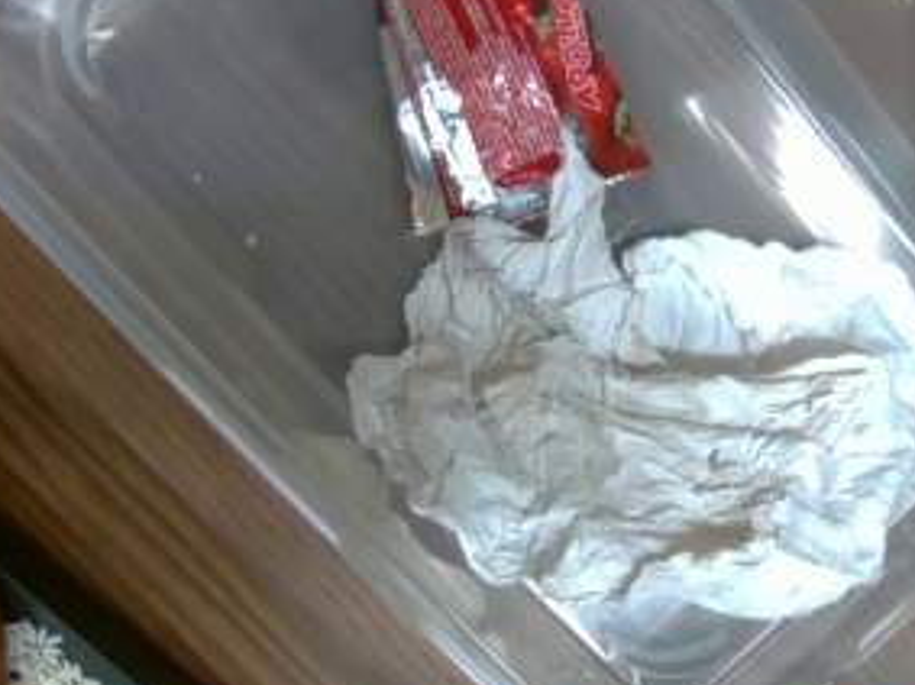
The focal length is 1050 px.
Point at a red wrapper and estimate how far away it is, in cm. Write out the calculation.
Location: (502, 75)
Endpoints: (384, 48), (582, 13)
Size in the image = √((582 - 384)² + (48 - 13)²) = 201 px
Physical size ≈ 5.4 cm
Depth = focal length × physical size / size in the image = 1050 × 5.4 / 201 = 28.2 cm
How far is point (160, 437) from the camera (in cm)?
31.0
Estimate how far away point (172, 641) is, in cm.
31.8
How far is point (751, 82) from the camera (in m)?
0.316
